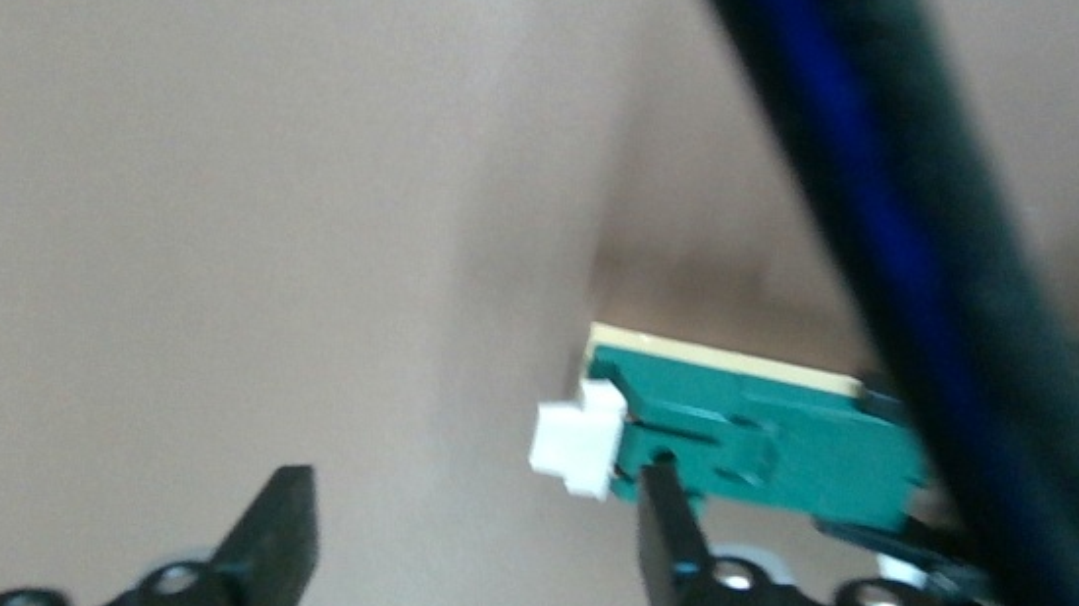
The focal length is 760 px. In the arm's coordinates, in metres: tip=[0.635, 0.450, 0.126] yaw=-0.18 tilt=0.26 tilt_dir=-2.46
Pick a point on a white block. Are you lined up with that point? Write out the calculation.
White block: at (575, 448)
Where the gripper would land: (549, 283)
Error right in the picture: about 0.015 m
Error up in the picture: about -0.041 m
Picture right, in the arm's axes = (cos(yaw), sin(yaw)) = (cos(-0.18), sin(-0.18)) = (0.984, -0.179)
Picture up, in the arm's axes = (-sin(yaw), cos(yaw)) = (0.179, 0.984)
Move = error right * picture right + error up * picture up = 0.015 * (0.984, -0.179) + (-0.041) * (0.179, 0.984) = (0.007, -0.043) m
Target = tip + move = (0.635, 0.450) + (0.007, -0.043) = (0.642, 0.407) m
Length of the move = sqrt(0.007^2 + (-0.043)^2) = 0.044 m
Lined up (within 0.02 m)? 0.044 >= 0.02, so no
